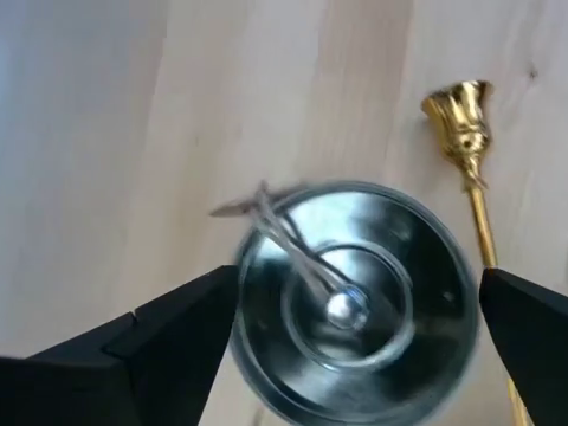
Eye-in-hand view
Find the depth of the spot at pixel 23,333. -> 24.7 cm
Find the depth of the spot at pixel 140,107. -> 23.6 cm
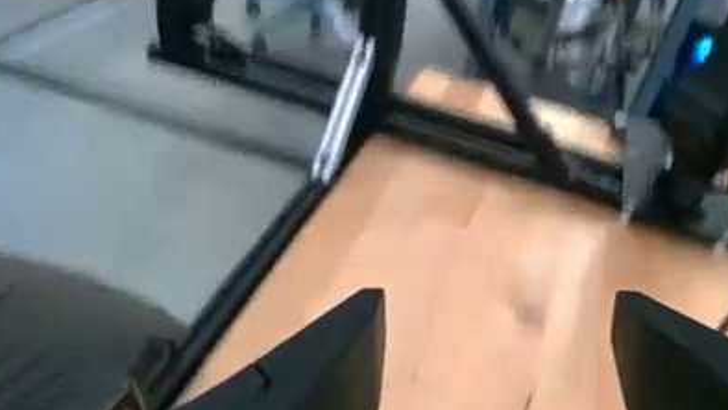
Find the depth of the spot at pixel 686,102. -> 55.5 cm
Find the depth of the spot at pixel 521,390. -> 44.8 cm
